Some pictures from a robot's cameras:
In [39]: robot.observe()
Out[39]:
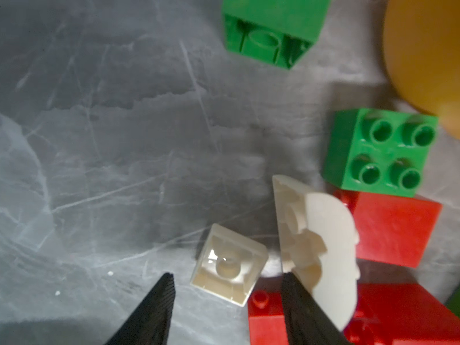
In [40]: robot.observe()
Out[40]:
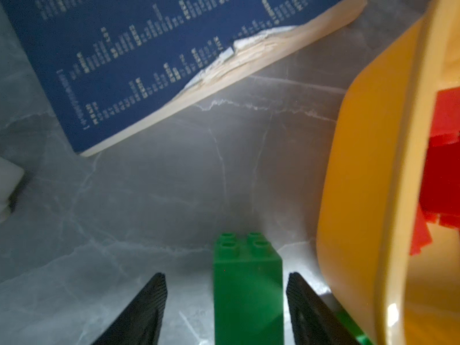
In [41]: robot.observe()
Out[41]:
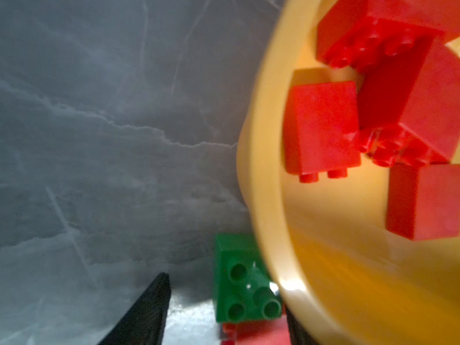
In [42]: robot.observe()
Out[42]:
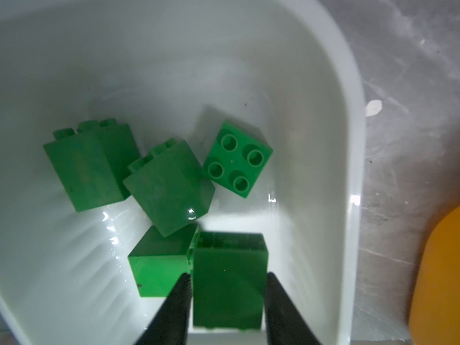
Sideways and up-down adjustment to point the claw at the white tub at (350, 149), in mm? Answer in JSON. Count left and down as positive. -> {"left_mm": -37, "down_mm": -67}
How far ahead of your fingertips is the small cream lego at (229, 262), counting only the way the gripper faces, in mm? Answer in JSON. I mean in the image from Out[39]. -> {"value_mm": 13}
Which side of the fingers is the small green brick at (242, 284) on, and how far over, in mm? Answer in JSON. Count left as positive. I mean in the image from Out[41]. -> {"left_mm": -6}
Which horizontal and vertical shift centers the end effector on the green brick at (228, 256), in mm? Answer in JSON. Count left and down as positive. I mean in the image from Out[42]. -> {"left_mm": 0, "down_mm": -18}
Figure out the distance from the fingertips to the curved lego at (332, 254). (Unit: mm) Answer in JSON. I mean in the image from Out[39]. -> {"value_mm": 50}
